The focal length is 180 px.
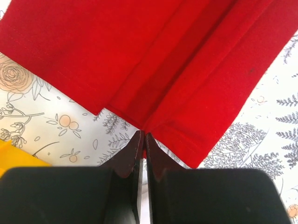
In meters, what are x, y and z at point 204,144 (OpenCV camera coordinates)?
(0.065, 0.033, 0.197)

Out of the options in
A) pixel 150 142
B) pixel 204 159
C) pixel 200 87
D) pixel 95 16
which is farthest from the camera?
pixel 204 159

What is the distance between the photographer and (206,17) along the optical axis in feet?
0.549

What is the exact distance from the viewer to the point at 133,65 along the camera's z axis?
17.2cm

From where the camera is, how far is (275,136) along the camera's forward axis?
205 millimetres

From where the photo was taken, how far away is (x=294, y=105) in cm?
19.8

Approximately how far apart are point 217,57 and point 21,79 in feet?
0.614

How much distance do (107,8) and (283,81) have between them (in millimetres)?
191

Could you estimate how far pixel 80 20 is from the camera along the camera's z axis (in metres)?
0.159

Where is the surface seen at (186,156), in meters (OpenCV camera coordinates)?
(0.045, 0.046, 0.199)

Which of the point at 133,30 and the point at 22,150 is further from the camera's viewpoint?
the point at 22,150

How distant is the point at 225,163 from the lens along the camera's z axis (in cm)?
20.9

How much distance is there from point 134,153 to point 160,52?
0.112 meters

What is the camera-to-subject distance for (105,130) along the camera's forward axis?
0.622 ft

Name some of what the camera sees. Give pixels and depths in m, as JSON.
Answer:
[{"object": "hem", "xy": [153, 127], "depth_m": 0.186}]

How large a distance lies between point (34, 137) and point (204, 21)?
0.202m

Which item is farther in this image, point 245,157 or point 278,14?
point 245,157

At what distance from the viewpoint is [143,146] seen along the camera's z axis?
116mm
